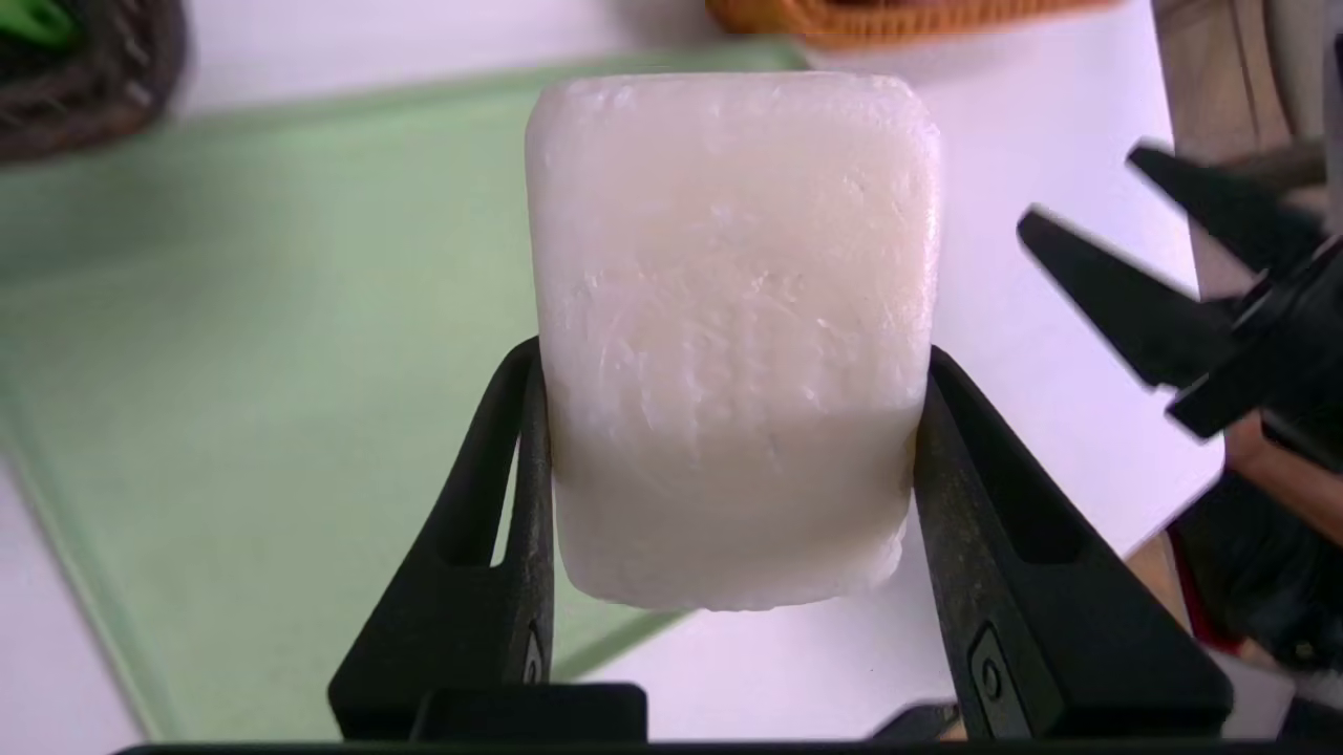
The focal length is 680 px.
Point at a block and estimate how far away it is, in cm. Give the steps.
Pixel: (728, 324)
Edges: (732, 73), (738, 609)
Apparent size = sqrt((738 - 732)**2 + (609 - 73)**2) = 536 px
Real size ~ 8.2 cm
Distance from the camera = focal length * real size / apparent size = 680 * 8.2 / 536 = 10.4 cm
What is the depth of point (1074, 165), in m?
0.514
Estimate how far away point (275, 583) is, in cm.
26.4
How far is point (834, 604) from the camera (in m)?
0.400
